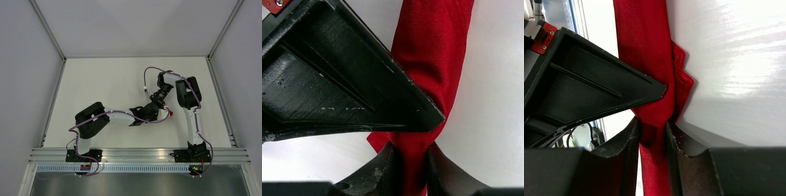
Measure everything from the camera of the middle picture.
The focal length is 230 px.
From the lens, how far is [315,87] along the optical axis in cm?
9.6

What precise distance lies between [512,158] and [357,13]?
0.138m

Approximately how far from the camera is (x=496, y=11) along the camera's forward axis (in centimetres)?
12.3

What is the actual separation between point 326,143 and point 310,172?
36mm

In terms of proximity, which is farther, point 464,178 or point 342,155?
point 342,155

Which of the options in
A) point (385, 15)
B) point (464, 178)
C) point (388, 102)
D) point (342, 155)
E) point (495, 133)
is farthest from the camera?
point (342, 155)

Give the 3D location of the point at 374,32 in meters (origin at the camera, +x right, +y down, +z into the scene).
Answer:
(-0.012, -0.044, 0.161)

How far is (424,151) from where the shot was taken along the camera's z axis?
0.125 meters

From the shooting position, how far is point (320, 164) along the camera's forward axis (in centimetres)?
19.8

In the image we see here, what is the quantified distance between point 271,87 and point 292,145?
0.135 m

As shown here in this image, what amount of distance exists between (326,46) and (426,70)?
0.179ft

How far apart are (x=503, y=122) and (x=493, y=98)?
15 mm

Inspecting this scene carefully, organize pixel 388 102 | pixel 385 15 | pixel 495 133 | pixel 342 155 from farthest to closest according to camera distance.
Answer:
pixel 342 155
pixel 385 15
pixel 495 133
pixel 388 102

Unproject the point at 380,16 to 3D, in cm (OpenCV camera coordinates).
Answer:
(-0.8, -5.4, 15.7)

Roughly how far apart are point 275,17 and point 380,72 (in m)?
0.041

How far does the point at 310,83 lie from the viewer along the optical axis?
96 mm

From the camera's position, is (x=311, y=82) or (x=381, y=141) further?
(x=381, y=141)

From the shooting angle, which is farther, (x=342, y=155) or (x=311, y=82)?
(x=342, y=155)

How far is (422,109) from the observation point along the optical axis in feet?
0.364

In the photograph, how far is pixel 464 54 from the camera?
0.128 metres

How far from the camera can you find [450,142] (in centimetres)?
14.3

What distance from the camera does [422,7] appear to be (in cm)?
12.1

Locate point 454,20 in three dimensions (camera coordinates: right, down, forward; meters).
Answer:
(0.032, -0.041, 0.121)
